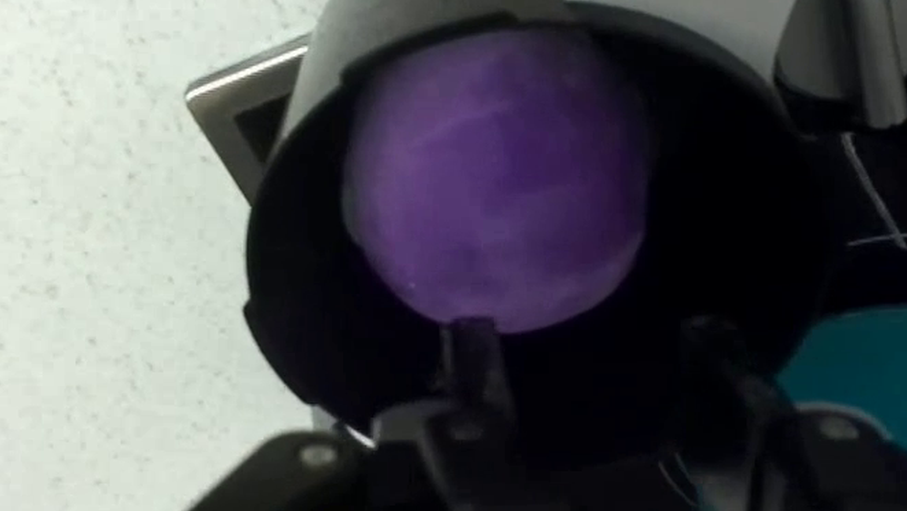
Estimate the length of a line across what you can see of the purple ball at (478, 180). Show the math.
Real size ~ 6.5 cm
Endpoints: (345, 180), (646, 180)
Size in the image = 646 - 345 = 301 px
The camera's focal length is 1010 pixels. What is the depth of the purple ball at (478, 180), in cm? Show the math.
Distance from the camera = focal length * real size / size in the image = 1010 * 6.5 / 301 = 21.8 cm
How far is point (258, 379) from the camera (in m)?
0.34
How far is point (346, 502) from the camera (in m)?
0.12
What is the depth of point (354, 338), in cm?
23.8
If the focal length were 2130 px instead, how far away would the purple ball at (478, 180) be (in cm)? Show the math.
Distance from the camera = focal length * real size / size in the image = 2130 * 6.5 / 301 = 46.0 cm
